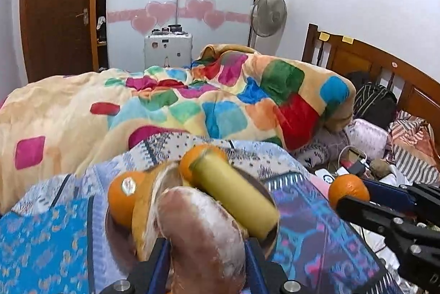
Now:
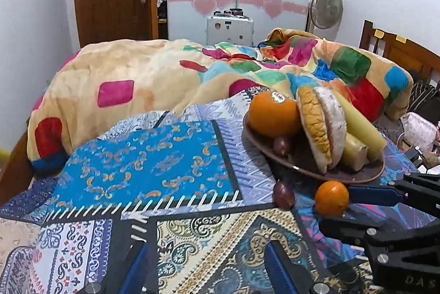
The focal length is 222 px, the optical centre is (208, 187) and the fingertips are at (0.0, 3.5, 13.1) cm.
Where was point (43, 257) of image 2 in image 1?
out of view
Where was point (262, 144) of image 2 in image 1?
[120, 236]
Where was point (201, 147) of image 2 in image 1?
[71, 239]
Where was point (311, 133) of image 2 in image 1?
[135, 240]
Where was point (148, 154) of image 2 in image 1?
[32, 248]
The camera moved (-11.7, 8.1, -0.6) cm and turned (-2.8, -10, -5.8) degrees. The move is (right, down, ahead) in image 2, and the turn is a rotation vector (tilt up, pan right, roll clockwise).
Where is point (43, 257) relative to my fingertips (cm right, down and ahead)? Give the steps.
Match in image 1: out of view, so can't triangulate
Depth ≈ 15.0 cm
Right of the camera ≈ -14.8 cm
Down from the camera ≈ 6.2 cm
Offset = (right, down, depth) − fingertips = (-14.8, 6.2, 15.0) − (0.0, 3.5, 13.1) = (-14.8, 2.7, 1.9) cm
If I closed now, would that point be between the fingertips? no
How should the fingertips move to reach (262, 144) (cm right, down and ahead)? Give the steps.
Match in image 1: (120, 236)
Lens distortion: too large to triangulate
Depth ≈ 23.6 cm
Right of the camera ≈ 6.0 cm
Down from the camera ≈ -4.8 cm
Offset = (right, down, depth) − fingertips = (6.0, -4.8, 23.6) − (0.0, 3.5, 13.1) = (6.0, -8.3, 10.5) cm
If I closed now, would that point be between the fingertips? no
